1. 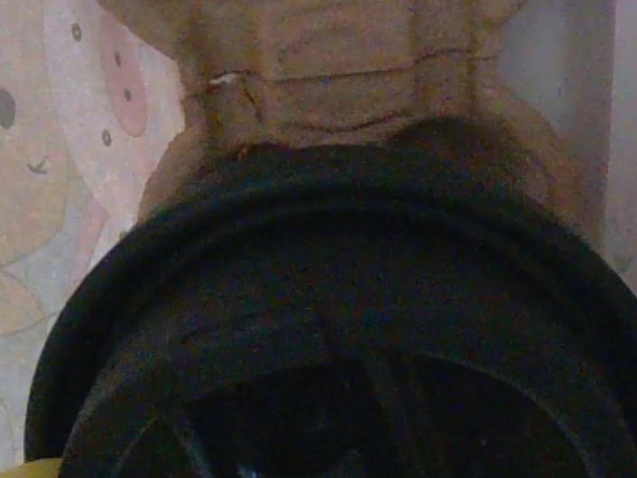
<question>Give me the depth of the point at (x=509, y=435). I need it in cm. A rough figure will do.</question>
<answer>8</answer>
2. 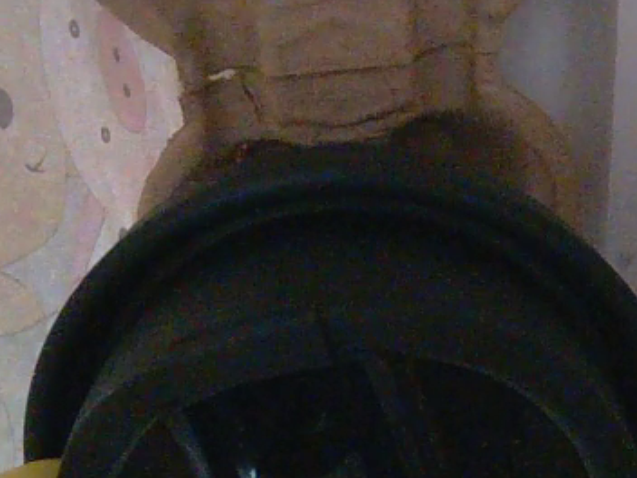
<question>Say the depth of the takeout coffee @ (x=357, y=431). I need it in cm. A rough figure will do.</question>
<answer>8</answer>
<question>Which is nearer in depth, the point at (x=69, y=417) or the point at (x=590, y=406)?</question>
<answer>point at (x=590, y=406)</answer>
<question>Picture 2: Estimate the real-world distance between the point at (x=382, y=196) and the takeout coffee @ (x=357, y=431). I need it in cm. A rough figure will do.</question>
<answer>3</answer>
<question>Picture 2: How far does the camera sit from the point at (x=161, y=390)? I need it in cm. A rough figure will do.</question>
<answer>7</answer>
